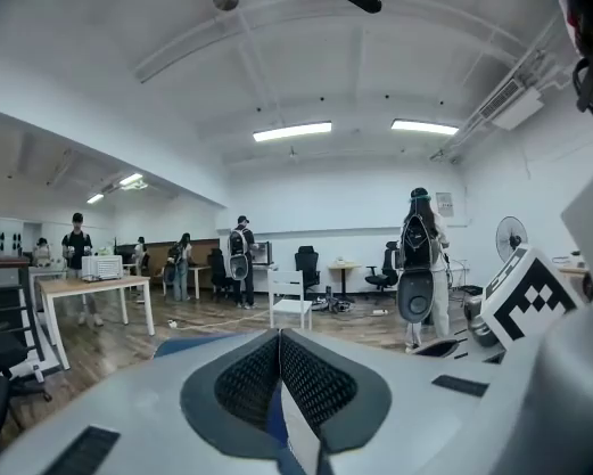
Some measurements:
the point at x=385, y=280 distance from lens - 2.89 m
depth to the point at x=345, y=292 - 3.24 m
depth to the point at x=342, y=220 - 3.48 m
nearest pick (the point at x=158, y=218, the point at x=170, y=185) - the point at x=170, y=185
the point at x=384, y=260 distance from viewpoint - 3.35 m
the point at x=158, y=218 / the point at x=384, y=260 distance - 5.75 m
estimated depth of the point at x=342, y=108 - 2.37 m
